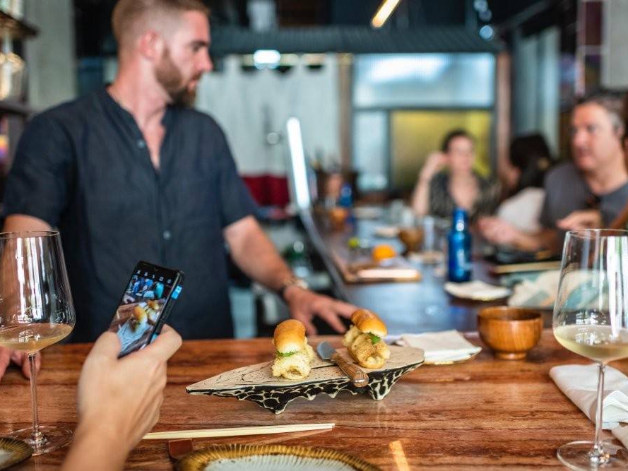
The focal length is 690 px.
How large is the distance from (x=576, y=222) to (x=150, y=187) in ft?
5.76

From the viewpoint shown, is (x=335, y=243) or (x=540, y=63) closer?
(x=335, y=243)

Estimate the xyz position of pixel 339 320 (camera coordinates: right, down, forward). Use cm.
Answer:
(6, 20, 161)

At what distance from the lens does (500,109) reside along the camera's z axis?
335 inches

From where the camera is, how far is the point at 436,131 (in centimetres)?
859

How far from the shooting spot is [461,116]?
860cm

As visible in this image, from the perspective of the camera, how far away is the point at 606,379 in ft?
3.93

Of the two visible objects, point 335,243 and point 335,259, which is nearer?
point 335,259

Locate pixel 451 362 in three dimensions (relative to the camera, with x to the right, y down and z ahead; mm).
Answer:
(265, 245, 1319)

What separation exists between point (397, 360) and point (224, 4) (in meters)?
6.22

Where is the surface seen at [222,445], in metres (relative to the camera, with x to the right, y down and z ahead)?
(-0.12, 0.28, 0.93)

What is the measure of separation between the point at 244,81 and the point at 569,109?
3.96m

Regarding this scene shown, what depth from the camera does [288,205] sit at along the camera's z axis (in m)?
8.75

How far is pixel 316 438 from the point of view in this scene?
1004 mm

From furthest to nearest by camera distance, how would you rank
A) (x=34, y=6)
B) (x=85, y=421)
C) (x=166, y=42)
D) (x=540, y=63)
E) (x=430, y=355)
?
1. (x=540, y=63)
2. (x=34, y=6)
3. (x=166, y=42)
4. (x=430, y=355)
5. (x=85, y=421)

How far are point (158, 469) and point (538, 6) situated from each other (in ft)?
23.7

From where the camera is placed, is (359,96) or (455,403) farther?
(359,96)

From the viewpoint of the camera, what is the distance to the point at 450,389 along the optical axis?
120 centimetres

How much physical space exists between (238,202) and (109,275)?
532 millimetres

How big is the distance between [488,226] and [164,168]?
169 centimetres

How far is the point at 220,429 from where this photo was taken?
3.32 feet

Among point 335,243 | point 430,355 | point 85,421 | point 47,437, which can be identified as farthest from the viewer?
point 335,243

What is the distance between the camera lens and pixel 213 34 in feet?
18.4
